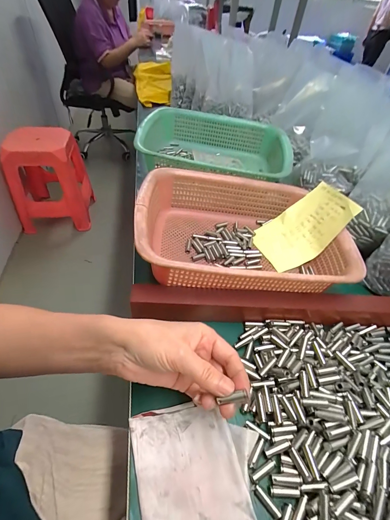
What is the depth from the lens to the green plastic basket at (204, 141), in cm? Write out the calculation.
Edge pixels: (134, 137), (292, 150)
True size across the view ≈ 33.6 cm
Apparent size = √((292 - 134)² + (150 - 137)²) = 159 px
Focal length ≈ 260 px
Distance from the camera = focal length × true size / apparent size = 260 × 33.6 / 159 = 54.9 cm
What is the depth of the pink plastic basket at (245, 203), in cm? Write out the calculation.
Edge pixels: (133, 242), (364, 261)
True size across the view ≈ 34.1 cm
Apparent size = √((364 - 133)² + (261 - 242)²) = 232 px
Distance from the camera = focal length × true size / apparent size = 260 × 34.1 / 232 = 38.2 cm
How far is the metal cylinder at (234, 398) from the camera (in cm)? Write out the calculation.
Edge pixels: (216, 399), (248, 396)
True size across the view ≈ 2.6 cm
Apparent size = √((248 - 216)² + (399 - 396)²) = 32 px
Distance from the camera = focal length × true size / apparent size = 260 × 2.6 / 32 = 21.1 cm
